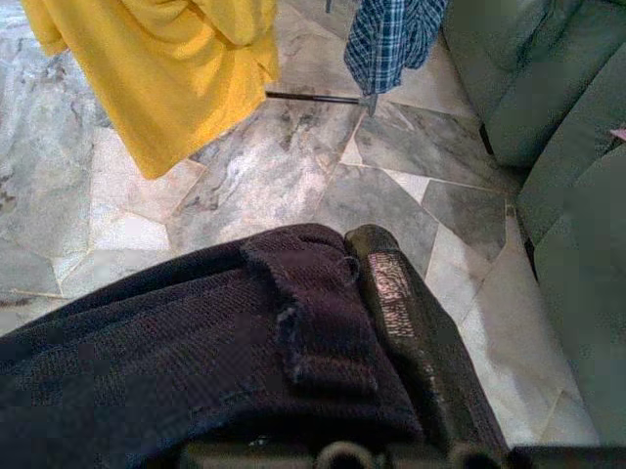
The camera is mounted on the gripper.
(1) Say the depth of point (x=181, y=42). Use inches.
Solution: 23.7 inches.
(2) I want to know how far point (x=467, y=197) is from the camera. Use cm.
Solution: Depth: 106.3 centimeters.
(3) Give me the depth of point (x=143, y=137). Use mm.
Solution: The depth is 635 millimeters.
